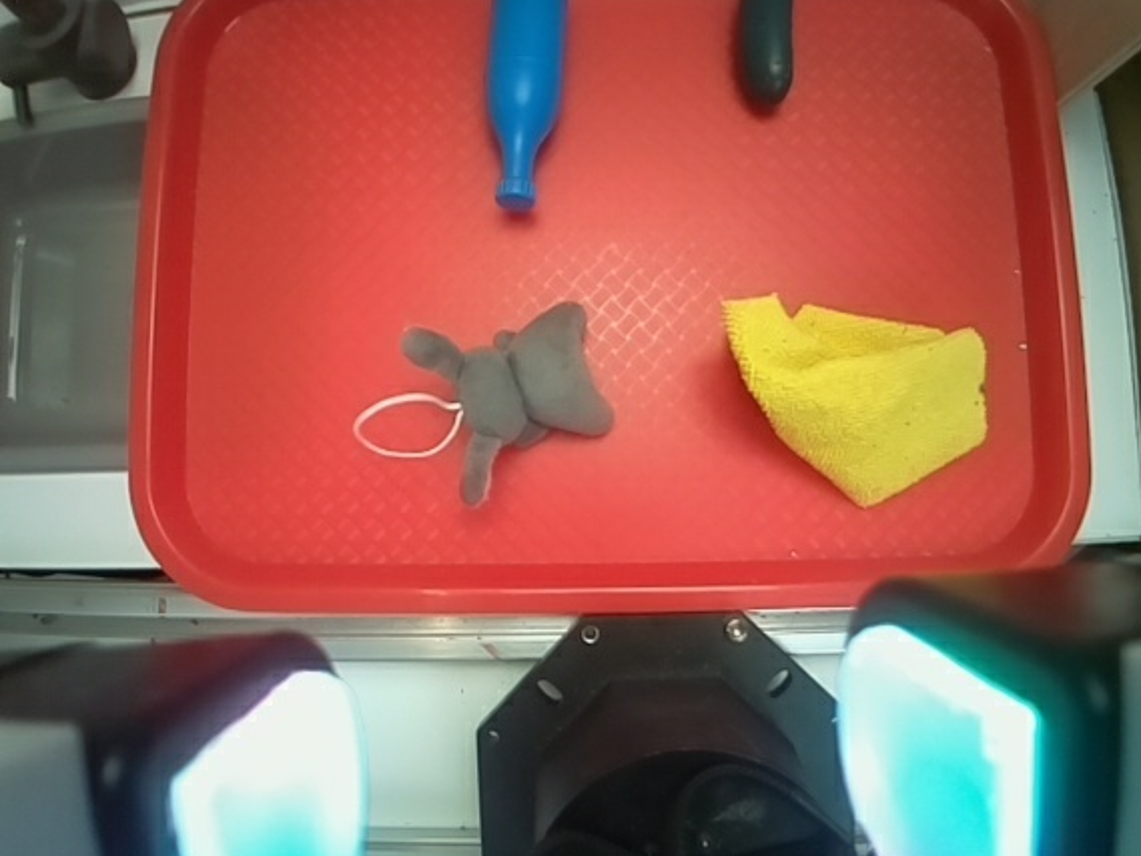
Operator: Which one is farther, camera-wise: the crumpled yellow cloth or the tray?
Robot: the tray
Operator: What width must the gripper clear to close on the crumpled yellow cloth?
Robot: 7.0 cm
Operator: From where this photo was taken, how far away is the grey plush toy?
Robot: 25.9 cm
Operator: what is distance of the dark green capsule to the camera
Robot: 27.3 cm
